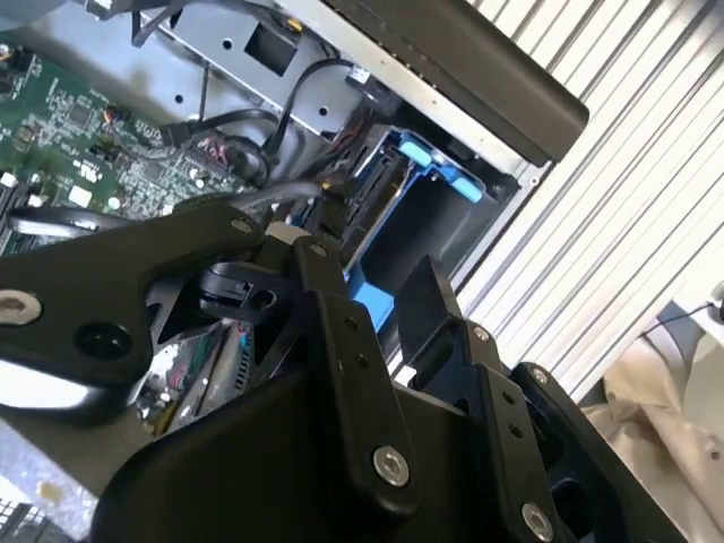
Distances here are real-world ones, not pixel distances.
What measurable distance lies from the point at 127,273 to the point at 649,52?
0.432 m

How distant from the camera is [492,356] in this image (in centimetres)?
11.3

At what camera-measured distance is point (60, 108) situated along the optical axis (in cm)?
30.8

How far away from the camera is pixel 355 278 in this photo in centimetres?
24.4

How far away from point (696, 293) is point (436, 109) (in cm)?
57.7

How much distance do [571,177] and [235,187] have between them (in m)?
0.285

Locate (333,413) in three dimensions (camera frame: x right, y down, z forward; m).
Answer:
(-0.004, 0.022, 0.070)

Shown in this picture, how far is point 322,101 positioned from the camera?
254 mm

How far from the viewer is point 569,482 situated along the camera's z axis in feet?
0.309

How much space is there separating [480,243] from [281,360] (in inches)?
5.92

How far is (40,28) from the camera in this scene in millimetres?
300

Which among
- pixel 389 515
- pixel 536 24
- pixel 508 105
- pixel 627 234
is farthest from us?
pixel 627 234

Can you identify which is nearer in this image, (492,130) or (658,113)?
(492,130)

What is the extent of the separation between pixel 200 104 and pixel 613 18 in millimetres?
321

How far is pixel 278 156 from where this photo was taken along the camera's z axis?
1.139 feet

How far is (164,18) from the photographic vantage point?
0.220m

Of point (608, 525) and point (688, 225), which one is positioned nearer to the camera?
point (608, 525)

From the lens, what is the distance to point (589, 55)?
35.5 centimetres

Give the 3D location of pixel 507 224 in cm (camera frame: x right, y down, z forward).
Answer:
(7.2, -2.3, 22.0)

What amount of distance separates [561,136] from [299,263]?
15.6cm

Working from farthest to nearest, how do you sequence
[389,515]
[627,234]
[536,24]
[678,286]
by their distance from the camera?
[678,286], [627,234], [536,24], [389,515]

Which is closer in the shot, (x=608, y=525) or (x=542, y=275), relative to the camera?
(x=608, y=525)

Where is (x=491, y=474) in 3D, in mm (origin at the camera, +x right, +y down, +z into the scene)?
(22, 34, 74)
